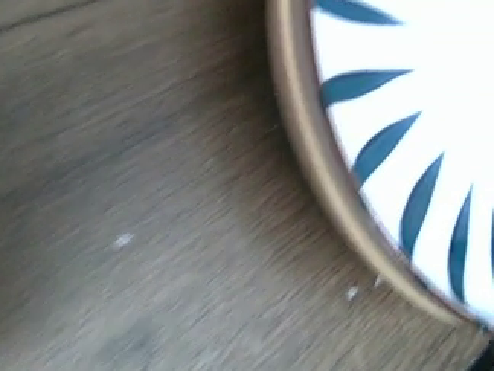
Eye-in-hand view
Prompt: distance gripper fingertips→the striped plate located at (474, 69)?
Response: 15.6 cm away.

